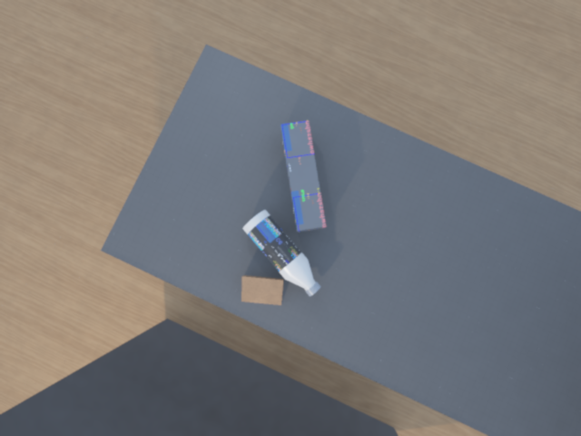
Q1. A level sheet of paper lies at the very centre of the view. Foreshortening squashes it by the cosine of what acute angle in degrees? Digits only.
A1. 5

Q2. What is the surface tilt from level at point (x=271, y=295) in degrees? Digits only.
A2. 29

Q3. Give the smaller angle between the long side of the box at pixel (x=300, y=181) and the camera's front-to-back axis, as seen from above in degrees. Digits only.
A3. 9

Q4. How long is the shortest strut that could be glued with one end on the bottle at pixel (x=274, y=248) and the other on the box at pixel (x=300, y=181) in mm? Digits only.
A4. 20

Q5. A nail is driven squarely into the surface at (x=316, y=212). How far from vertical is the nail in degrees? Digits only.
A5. 0

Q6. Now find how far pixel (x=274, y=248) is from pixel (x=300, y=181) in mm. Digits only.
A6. 141

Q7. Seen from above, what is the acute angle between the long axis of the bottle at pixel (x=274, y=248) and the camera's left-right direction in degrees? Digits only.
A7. 50

